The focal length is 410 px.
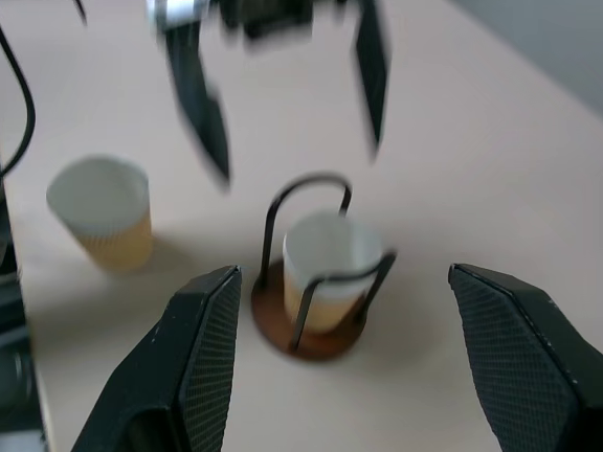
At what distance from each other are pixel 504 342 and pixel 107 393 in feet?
0.225

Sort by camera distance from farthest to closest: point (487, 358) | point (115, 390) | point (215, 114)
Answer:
1. point (215, 114)
2. point (487, 358)
3. point (115, 390)

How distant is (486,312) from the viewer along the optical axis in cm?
8.5

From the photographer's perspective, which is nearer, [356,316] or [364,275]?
[364,275]

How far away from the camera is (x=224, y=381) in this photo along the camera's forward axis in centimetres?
8.0

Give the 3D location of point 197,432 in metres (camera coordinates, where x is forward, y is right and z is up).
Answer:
(0.064, -0.016, -0.032)

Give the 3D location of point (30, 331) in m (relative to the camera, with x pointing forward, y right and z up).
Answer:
(0.334, -0.221, -0.086)

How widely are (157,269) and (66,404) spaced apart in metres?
0.128

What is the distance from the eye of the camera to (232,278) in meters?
0.092

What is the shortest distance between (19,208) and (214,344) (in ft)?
1.362

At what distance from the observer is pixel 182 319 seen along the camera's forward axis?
0.235ft

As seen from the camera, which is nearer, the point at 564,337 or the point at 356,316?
the point at 564,337

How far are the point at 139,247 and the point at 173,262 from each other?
3.6cm

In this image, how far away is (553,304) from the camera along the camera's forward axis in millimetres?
73

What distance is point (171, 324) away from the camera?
7.1 centimetres

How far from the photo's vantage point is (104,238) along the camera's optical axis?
322mm

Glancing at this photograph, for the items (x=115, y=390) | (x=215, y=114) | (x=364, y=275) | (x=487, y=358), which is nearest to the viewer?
(x=115, y=390)

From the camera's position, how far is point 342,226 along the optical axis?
307 millimetres

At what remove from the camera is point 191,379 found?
0.203ft

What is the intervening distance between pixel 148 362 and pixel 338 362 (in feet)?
0.996

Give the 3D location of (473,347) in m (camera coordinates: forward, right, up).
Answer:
(0.093, 0.039, -0.028)

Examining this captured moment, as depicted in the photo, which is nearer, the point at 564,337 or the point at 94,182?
the point at 564,337
